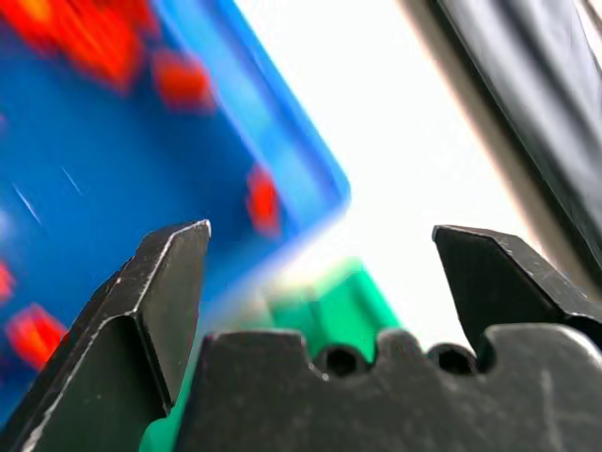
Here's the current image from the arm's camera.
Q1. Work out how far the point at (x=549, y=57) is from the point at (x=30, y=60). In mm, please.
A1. 400mm

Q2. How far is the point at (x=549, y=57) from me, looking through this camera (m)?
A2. 0.329m

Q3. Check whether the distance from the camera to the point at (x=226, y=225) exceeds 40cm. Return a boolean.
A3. False

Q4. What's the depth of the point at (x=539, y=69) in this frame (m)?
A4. 0.323m

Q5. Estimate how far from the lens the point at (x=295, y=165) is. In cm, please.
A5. 22.4cm

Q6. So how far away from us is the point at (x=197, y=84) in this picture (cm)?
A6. 22.2cm

